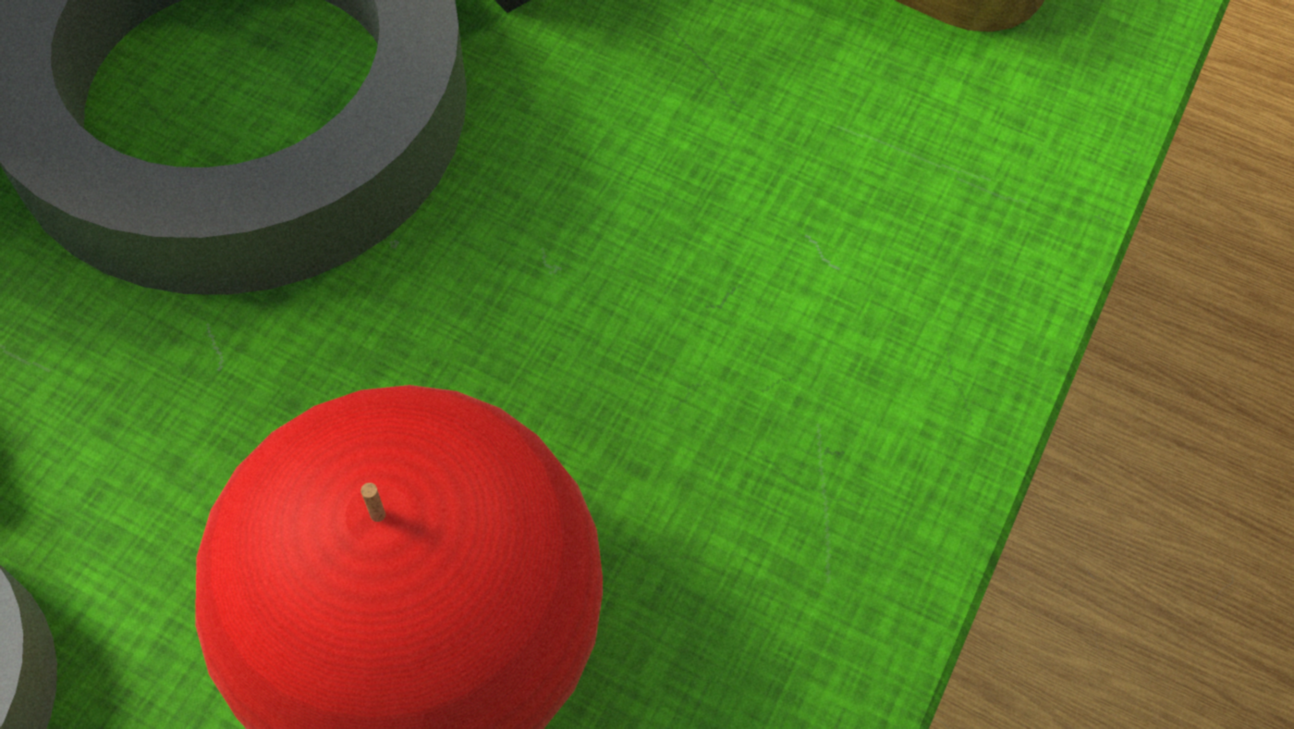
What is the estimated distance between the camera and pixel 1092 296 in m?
0.333

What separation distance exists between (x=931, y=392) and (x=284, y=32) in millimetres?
188

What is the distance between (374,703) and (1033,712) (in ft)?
2.836

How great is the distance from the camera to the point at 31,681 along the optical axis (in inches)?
10.61

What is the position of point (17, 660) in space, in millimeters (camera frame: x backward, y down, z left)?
(-265, 56, 119)

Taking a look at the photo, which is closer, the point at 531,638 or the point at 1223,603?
the point at 531,638

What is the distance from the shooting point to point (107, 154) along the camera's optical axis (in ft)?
1.031

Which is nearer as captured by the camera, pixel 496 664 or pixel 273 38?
pixel 496 664

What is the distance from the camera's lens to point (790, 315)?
1.075 feet

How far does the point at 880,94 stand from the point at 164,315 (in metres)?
0.184

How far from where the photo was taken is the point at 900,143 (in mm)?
352

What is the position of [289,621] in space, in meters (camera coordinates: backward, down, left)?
(-0.226, 0.041, 0.057)

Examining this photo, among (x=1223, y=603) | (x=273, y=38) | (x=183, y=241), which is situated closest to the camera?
(x=183, y=241)

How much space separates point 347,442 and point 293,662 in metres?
0.037

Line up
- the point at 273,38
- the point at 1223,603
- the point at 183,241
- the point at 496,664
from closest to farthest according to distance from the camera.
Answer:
the point at 496,664, the point at 183,241, the point at 273,38, the point at 1223,603

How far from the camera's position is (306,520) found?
0.754ft

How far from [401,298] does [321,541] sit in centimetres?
10.9

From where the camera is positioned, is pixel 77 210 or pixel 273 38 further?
pixel 273 38

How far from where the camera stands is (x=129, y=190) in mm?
310

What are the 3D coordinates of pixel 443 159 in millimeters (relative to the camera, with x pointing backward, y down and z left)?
(-340, -49, 49)

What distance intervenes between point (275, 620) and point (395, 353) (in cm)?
10.3

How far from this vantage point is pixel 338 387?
1.035ft

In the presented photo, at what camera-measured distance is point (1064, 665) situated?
1.022 meters
